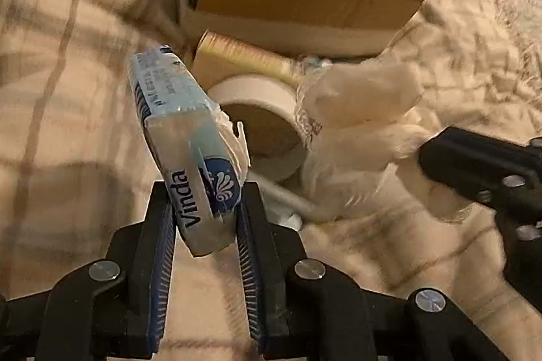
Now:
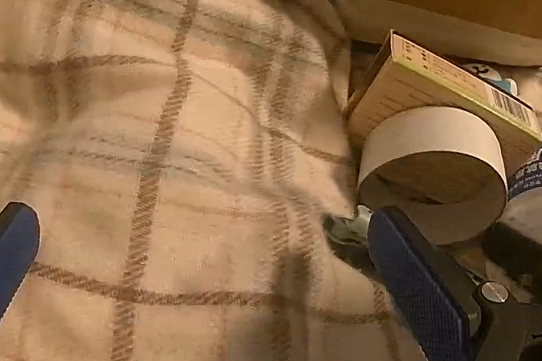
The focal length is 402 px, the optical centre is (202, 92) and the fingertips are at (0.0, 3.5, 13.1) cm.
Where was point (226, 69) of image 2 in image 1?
[92, 62]
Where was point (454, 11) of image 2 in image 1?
[257, 14]
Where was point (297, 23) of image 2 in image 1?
[143, 34]
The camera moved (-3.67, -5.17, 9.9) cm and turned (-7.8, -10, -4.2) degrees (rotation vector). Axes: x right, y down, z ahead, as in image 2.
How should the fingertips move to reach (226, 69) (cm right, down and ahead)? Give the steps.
In image 1: (92, 62)
Lens distortion: small
Corrected for the turn = (92, 62) rotated by (7.8, 10, 4.2) degrees = (168, 2)
Shift in y = 2 - 69 = -67 px
Pixels from centre = 2 - 92 = -90 px
Depth = (focal length * move down - pixels from centre * move ahead) / shift = (402 * (-5.17) - (-90) * 9.9) / (-67) = (-2078.34 - (-891)) / (-67) = -1187.34 / (-67) = 17.7 cm
Right of the camera = (x - centre x) * depth / focal length = (226 - 202) * 17.7 / 402 = 1.1 cm
Down from the camera = (y - centre y) * depth / focal length = (69 - 92) * 17.7 / 402 = -1.0 cm
Offset = (right, down, depth) - fingertips = (1.1, -1.0, 17.7) - (0.0, 3.5, 13.1) = (1.1, -4.5, 4.6) cm
If I closed now, would that point be between the fingertips? no
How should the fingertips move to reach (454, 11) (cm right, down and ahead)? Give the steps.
In image 1: (257, 14)
Lens distortion: too large to triangulate
Estimated depth ~ 19.4 cm
Right of the camera ~ 14.5 cm
Down from the camera ~ -4.7 cm
Offset = (right, down, depth) - fingertips = (14.5, -4.7, 19.4) - (0.0, 3.5, 13.1) = (14.5, -8.2, 6.3) cm
If I closed now, would that point be between the fingertips? no
